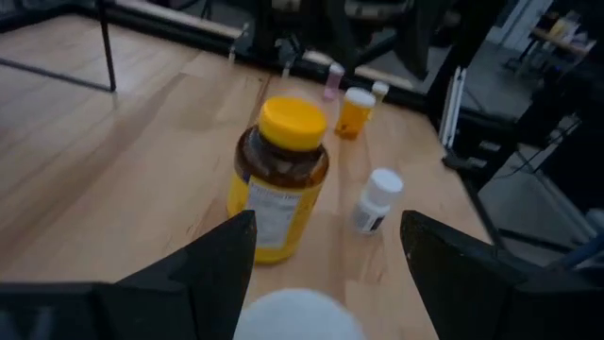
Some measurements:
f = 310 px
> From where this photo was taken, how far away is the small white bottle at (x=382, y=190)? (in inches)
11.9
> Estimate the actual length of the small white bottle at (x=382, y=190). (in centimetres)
7.3
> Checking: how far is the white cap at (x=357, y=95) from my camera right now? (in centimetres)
45.8
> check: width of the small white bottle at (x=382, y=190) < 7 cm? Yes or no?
Yes
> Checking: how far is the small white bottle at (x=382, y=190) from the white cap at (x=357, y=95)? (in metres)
0.205
